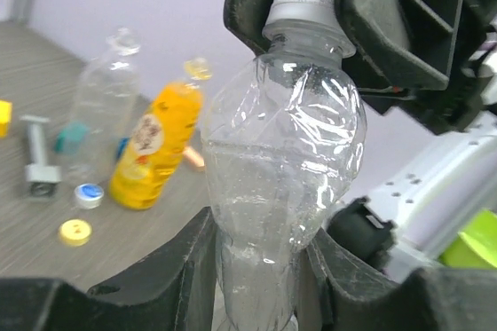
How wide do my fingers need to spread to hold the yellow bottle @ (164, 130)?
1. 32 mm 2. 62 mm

2.

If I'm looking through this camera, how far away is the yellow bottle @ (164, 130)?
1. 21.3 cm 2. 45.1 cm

2.

